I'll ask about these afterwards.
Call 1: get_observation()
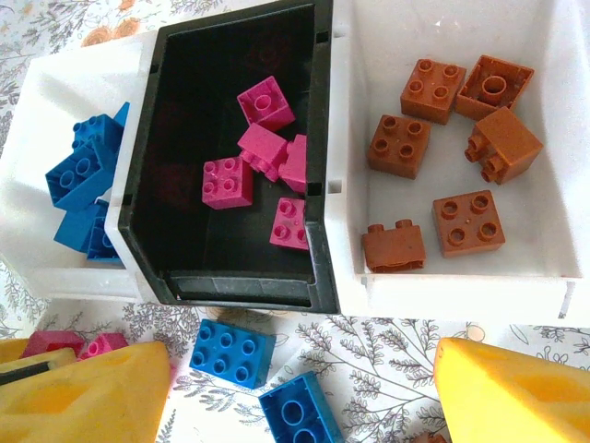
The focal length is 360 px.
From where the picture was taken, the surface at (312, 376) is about 217 millimetres away.
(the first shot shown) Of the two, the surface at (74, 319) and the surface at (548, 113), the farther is the surface at (74, 319).
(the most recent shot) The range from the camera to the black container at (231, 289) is 215 millimetres.
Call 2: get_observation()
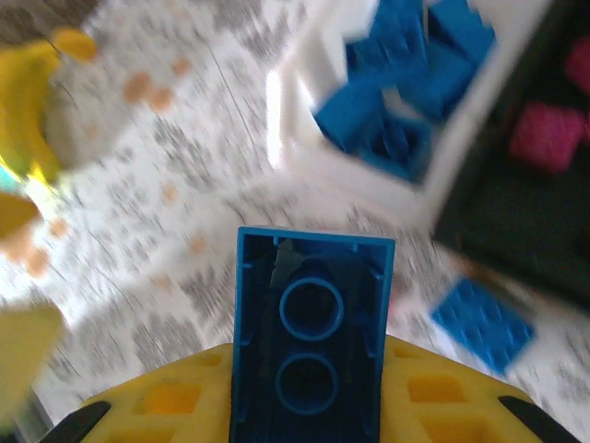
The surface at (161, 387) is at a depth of 69 millimetres.
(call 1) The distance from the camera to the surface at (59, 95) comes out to 289 millimetres.
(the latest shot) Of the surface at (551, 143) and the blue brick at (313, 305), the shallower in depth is the blue brick at (313, 305).
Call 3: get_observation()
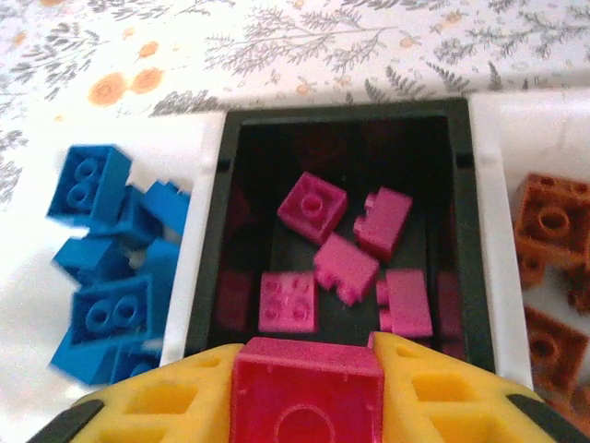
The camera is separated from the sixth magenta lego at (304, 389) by 76 millimetres.
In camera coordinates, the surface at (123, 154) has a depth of 220 millimetres.
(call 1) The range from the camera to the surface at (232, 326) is 236 millimetres.
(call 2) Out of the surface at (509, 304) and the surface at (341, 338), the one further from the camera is the surface at (509, 304).
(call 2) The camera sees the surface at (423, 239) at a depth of 239 millimetres.
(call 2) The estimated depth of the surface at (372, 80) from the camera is 223 millimetres.
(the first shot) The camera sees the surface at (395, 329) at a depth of 217 millimetres.
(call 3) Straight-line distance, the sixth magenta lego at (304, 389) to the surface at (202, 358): 24 millimetres.
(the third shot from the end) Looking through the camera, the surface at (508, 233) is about 210 millimetres away.
